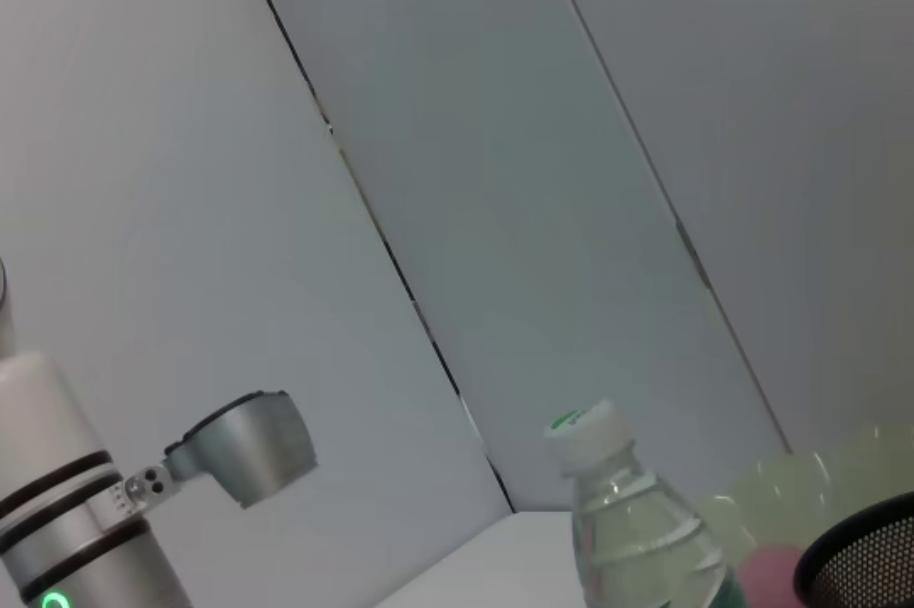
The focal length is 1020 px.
the bottle cap @ <582, 439> - width - 31 millimeters.
